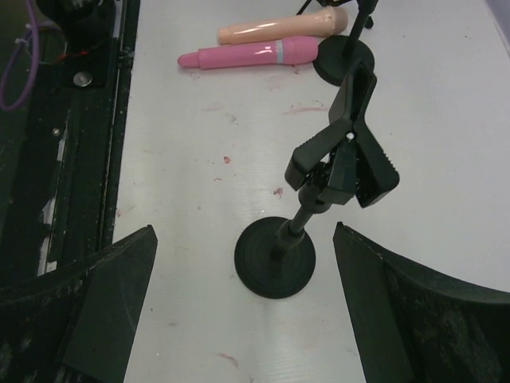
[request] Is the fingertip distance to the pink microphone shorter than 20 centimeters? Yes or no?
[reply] no
